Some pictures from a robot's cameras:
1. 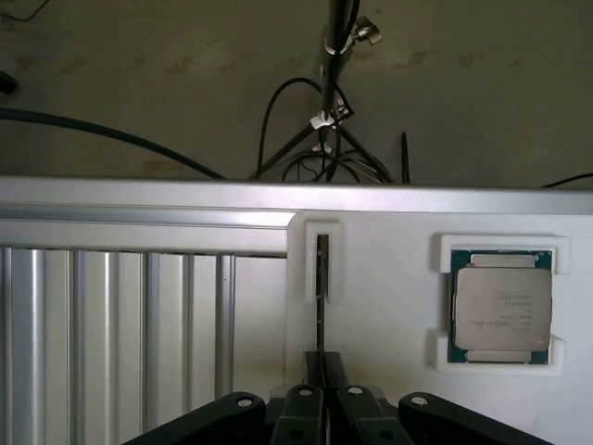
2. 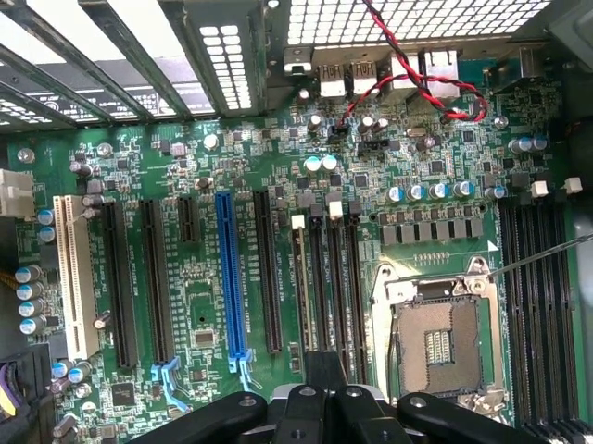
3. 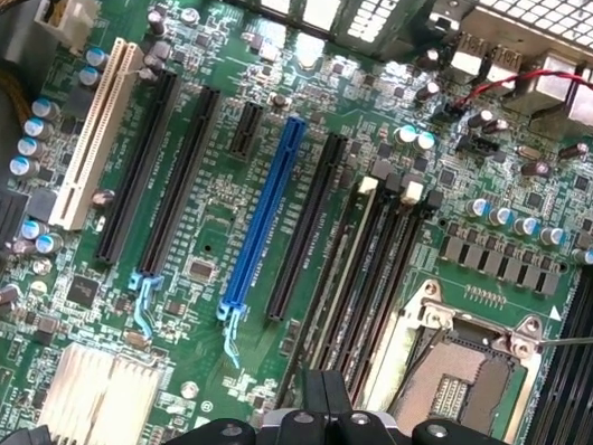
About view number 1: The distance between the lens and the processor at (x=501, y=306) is 16 centimetres.
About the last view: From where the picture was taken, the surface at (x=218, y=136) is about 21 centimetres away.
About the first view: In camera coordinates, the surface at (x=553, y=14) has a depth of 100 centimetres.
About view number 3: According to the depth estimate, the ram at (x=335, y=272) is 20 centimetres from the camera.
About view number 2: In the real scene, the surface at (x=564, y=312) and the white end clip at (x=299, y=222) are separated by 17 centimetres, point to point.
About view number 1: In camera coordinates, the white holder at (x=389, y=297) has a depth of 18 centimetres.
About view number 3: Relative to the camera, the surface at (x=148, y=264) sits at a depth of 20 centimetres.
